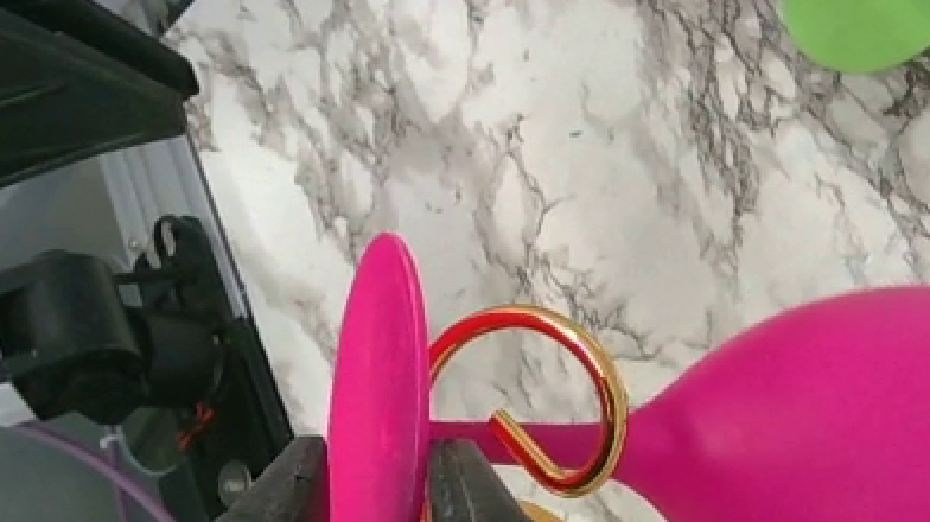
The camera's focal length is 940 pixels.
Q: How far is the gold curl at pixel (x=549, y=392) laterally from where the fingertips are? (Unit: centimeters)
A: Right: 7.3 cm
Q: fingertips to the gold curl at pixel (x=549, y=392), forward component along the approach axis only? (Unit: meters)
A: Approximately 0.194 m
